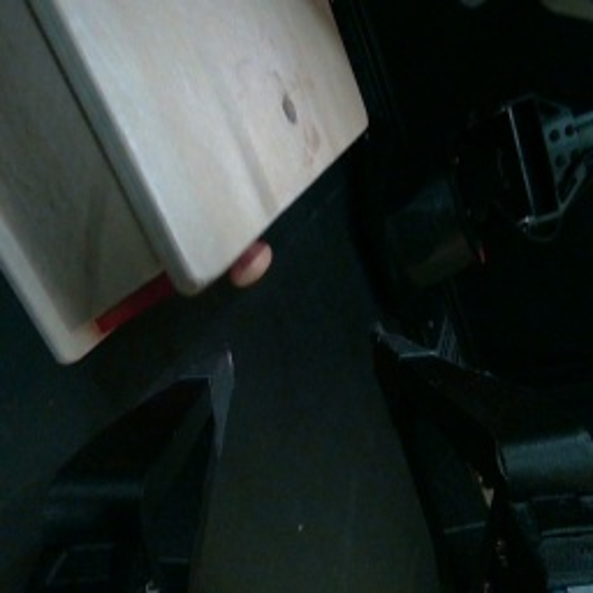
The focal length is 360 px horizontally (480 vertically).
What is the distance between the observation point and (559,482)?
0.234ft

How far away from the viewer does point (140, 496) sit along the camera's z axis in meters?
0.069

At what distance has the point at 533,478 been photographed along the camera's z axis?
0.233ft

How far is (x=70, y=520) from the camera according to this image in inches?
2.69

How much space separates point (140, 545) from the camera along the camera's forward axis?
69 mm

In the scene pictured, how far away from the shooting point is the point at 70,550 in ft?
0.224

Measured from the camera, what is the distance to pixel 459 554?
0.098m
